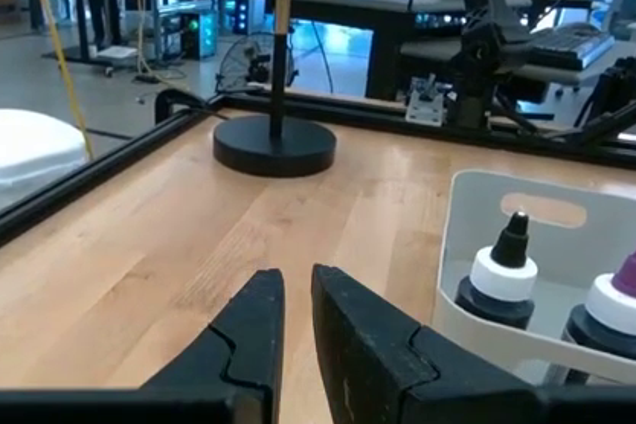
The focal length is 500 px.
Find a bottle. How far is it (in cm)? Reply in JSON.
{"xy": [493, 296], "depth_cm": 23.3}
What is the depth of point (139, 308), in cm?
35.2
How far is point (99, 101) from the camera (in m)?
3.55
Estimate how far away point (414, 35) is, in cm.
105.5
